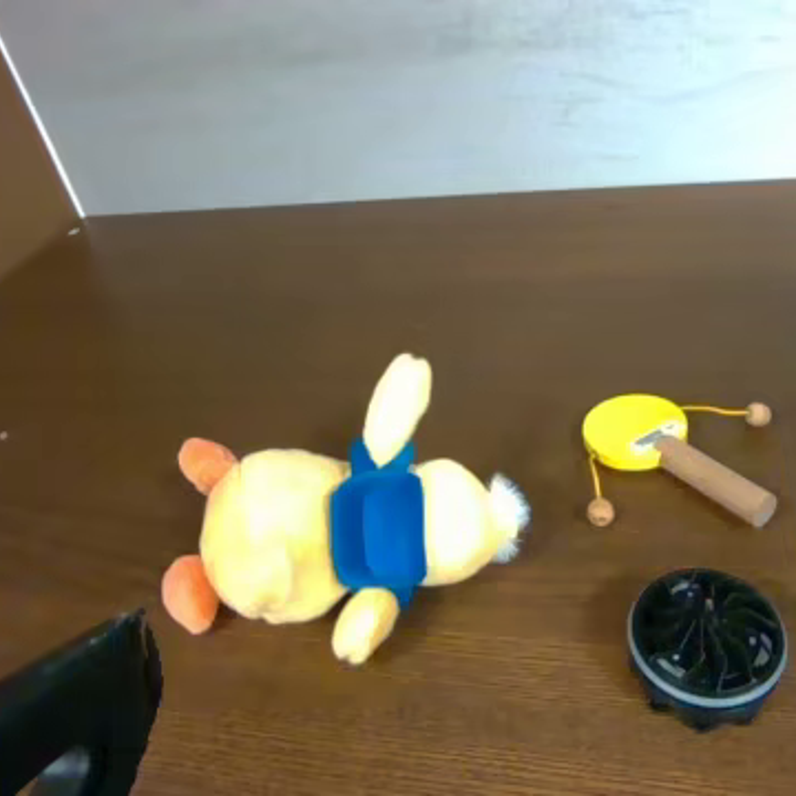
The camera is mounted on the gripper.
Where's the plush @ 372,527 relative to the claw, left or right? left
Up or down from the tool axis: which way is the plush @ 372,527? down
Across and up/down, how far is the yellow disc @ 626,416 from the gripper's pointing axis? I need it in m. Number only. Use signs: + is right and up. [+0.061, -0.088]
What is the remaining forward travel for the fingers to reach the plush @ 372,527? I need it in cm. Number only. 14.4
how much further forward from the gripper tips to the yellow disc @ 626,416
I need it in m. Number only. 0.238
